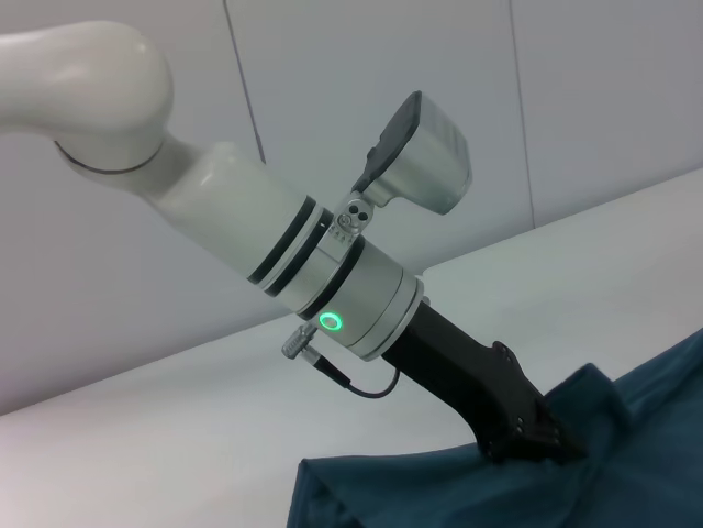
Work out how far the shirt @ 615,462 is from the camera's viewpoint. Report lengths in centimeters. Roughly 45.4 centimetres.
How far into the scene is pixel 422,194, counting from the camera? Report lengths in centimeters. Roughly 38.1 centimetres.
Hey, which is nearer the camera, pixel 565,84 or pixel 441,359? Pixel 441,359.
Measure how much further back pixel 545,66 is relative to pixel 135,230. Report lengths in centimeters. Roughly 17.7 centimetres.
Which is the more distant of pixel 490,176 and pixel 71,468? Pixel 490,176.
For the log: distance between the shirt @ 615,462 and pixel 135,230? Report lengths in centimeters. Roughly 54.7 centimetres.
